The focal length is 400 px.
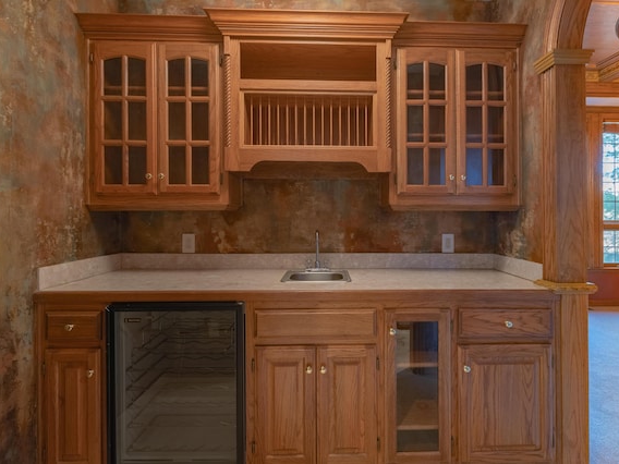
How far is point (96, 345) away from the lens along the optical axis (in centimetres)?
177

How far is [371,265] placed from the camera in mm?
2504

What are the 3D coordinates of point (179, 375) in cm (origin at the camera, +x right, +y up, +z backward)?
(-59, -65, -183)

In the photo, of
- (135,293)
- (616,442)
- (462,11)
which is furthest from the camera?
(462,11)

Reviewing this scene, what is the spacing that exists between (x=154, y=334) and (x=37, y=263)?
604 millimetres

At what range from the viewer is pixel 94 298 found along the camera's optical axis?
1.77 meters

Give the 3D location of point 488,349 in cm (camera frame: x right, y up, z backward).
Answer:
(81, -53, -180)

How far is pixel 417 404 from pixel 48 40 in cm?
238

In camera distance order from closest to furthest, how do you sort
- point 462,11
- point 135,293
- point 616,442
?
point 135,293
point 616,442
point 462,11

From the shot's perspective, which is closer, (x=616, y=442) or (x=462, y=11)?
(x=616, y=442)

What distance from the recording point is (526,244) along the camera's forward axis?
2.12 metres

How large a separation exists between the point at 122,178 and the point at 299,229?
1043 millimetres

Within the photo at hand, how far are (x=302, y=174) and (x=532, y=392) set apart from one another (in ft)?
5.45

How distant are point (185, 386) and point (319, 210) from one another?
49.4 inches

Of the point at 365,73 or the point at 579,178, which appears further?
the point at 365,73

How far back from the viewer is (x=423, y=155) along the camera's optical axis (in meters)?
2.16

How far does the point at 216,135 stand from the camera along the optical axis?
84.0 inches

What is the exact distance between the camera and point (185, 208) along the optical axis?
221 centimetres

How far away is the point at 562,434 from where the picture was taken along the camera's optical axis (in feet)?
5.84

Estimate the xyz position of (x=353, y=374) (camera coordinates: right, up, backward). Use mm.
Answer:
(200, -642, -1798)

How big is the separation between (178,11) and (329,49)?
41.3 inches

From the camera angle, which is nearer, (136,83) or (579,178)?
(579,178)

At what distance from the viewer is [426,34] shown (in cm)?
215
